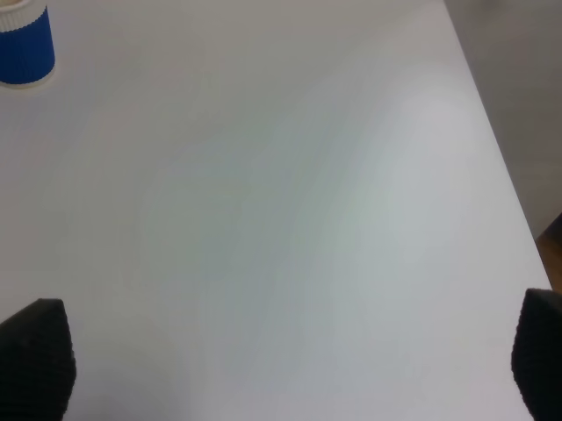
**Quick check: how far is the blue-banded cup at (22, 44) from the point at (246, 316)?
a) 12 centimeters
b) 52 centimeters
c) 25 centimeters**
c

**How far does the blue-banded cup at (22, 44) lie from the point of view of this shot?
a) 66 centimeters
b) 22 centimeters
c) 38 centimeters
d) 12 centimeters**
c

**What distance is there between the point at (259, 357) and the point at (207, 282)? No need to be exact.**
6 centimeters

